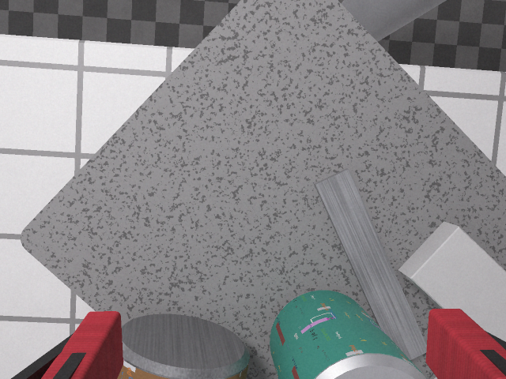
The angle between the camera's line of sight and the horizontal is 82°.
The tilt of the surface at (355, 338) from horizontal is 90°.
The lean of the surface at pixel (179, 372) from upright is 44°.
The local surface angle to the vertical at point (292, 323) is 0°.
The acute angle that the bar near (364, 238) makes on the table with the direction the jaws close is 65°.
